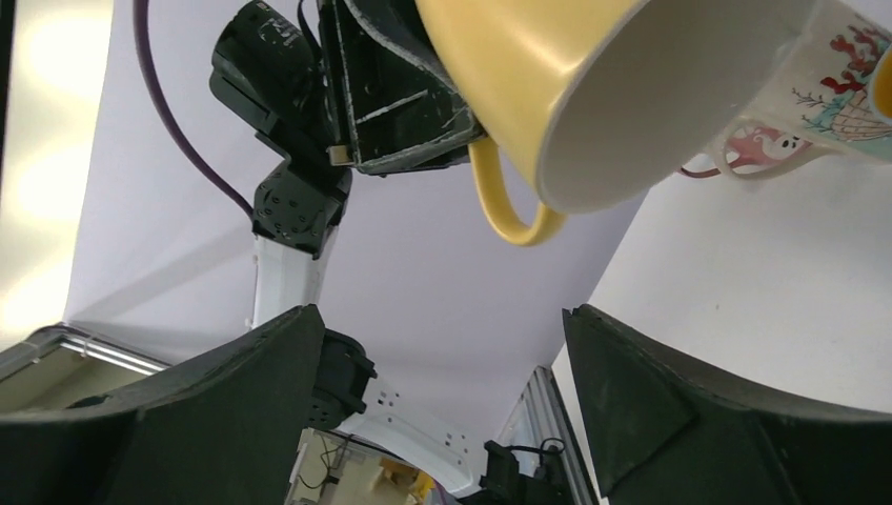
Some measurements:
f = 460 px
Depth estimate for the yellow mug at (602, 83), please. Roughly is fine. Reply in plain English. Roughly 142 mm.
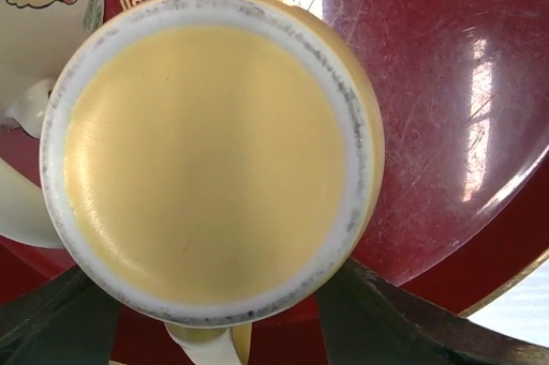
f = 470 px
Depth estimate for the mug at (212, 143), please. Roughly is fine. Reply in plain English. Roughly 83 mm.
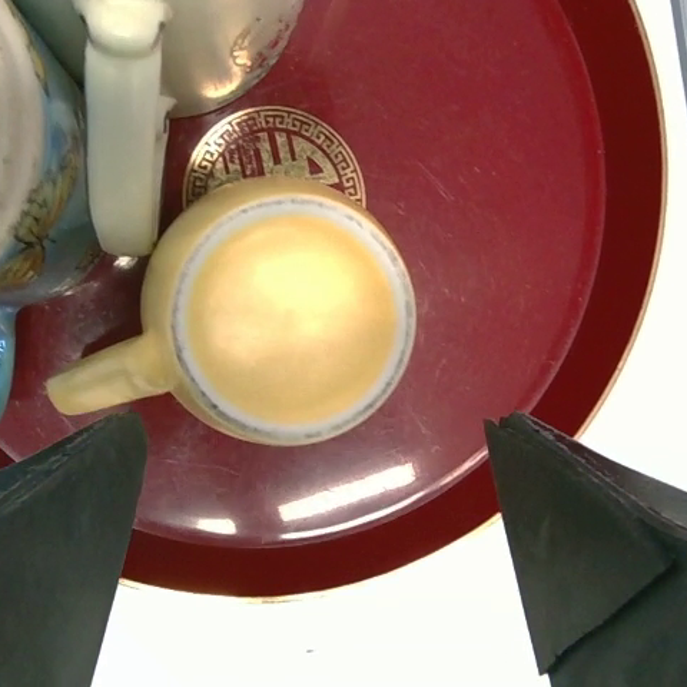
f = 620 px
Depth estimate for the red tray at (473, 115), please. Roughly is fine. Reply in plain English. Roughly 248 mm.
